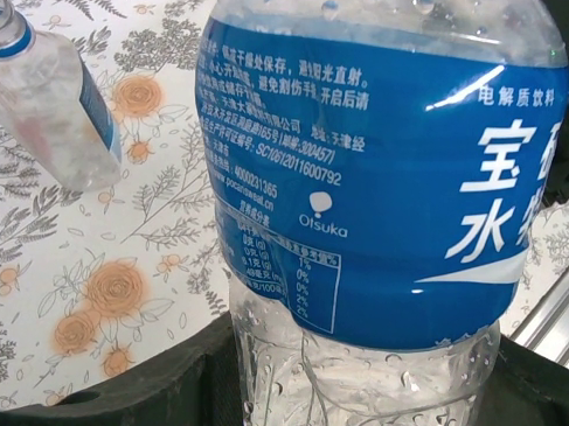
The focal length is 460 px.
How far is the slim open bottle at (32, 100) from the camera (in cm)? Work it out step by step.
Actual size ≈ 6.3 cm
Endpoints: (4, 128), (79, 54)
Size in the image = √((79 − 4)² + (128 − 54)²) = 105 px
Distance = focal length × actual size ÷ size in the image = 460 × 6.3 ÷ 105 = 27.6 cm
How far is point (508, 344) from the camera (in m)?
0.102
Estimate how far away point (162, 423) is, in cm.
7.5
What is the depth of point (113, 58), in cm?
40.4
